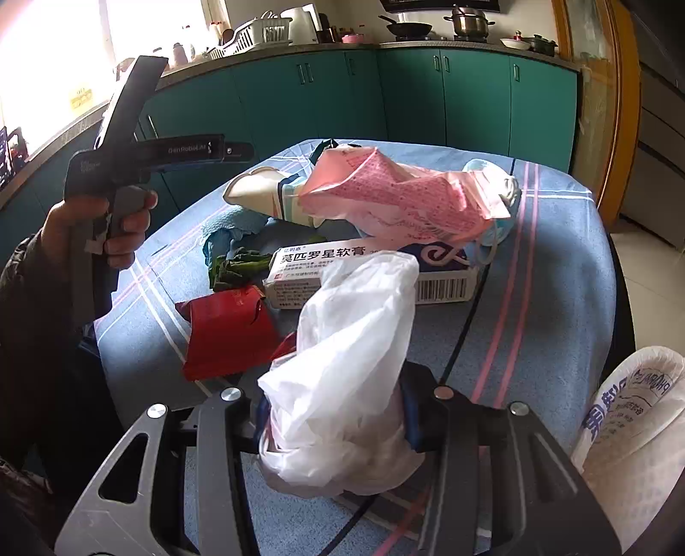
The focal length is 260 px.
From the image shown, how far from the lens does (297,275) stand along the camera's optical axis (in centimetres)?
16.9

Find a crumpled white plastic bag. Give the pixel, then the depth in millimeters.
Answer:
(351, 342), 81 millimeters

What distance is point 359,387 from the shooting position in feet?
0.242

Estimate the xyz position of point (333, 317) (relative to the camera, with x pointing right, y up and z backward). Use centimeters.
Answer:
(-0.2, -1.4, -9.3)

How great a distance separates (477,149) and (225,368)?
179.1 centimetres

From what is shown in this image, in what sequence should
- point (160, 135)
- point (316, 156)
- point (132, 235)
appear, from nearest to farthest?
point (132, 235), point (316, 156), point (160, 135)

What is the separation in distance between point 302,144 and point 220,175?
18.32 inches

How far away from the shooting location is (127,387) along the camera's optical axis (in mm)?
151

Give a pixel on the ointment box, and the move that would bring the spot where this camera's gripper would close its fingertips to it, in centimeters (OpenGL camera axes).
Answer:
(298,281), offset (-2.7, 3.4, -3.6)

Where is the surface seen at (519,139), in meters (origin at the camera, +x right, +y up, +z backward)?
(1.089, 0.836, -1.149)

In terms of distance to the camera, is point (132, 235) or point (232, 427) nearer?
point (232, 427)

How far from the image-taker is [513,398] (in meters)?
0.109

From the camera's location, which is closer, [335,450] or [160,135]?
[335,450]

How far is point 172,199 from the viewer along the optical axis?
2.252 feet

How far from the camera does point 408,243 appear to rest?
16.7 centimetres

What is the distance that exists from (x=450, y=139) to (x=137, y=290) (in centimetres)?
178.7

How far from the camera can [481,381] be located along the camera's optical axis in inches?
4.81

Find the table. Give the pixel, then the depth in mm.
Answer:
(557,265), 163 mm

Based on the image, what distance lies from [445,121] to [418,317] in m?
1.696

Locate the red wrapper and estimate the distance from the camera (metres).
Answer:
[227, 334], 0.142 metres

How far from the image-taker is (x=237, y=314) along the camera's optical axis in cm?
15.2
